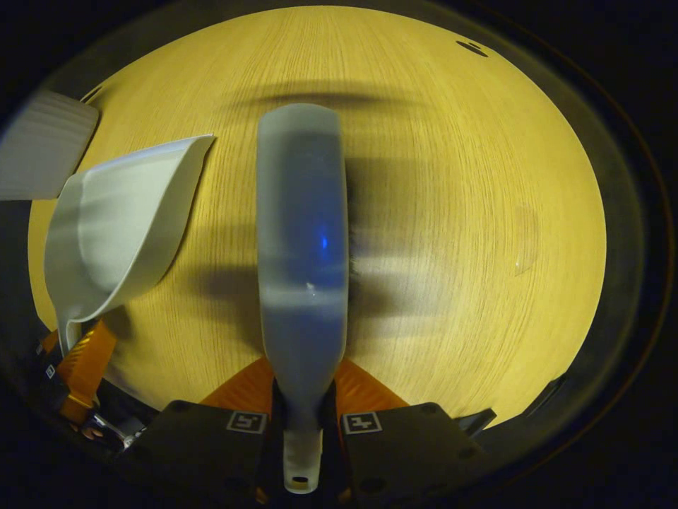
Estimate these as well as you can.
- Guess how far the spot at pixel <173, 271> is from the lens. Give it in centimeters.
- 13.0 cm.
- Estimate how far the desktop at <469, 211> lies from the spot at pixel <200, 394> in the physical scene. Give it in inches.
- 10.7 in.
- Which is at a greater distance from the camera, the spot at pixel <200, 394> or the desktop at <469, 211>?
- The spot at pixel <200, 394>.
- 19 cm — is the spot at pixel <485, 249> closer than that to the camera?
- Yes.
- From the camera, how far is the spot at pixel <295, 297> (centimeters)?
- 8.3 cm.
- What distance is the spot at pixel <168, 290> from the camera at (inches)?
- 5.2 in.
